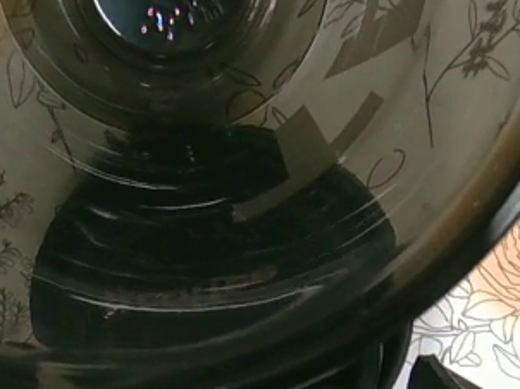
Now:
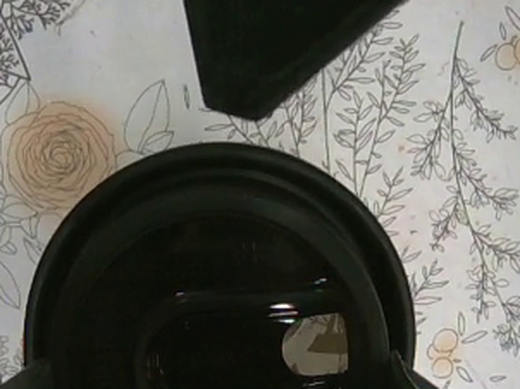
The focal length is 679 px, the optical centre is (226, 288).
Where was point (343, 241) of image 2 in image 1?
moved
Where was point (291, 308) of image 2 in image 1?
moved
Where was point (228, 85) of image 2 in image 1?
moved
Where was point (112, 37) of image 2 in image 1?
out of view
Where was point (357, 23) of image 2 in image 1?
moved
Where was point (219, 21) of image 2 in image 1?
moved
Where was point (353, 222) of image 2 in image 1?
moved
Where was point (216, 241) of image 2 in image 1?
moved
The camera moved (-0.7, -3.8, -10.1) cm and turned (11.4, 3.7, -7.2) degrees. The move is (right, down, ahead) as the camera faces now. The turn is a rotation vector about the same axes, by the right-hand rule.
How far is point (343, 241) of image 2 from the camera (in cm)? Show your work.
In image 1: it moved, so can't triangulate
Depth by eye ≈ 13.5 cm
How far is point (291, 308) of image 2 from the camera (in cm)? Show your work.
In image 1: it moved, so can't triangulate
Depth by eye ≈ 13.8 cm
